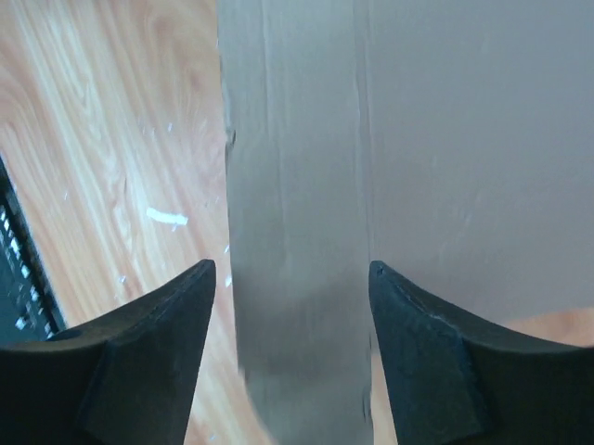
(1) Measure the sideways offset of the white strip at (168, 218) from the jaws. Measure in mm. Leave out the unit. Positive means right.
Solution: -96
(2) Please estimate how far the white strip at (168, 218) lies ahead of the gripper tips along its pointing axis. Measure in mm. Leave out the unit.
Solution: 108
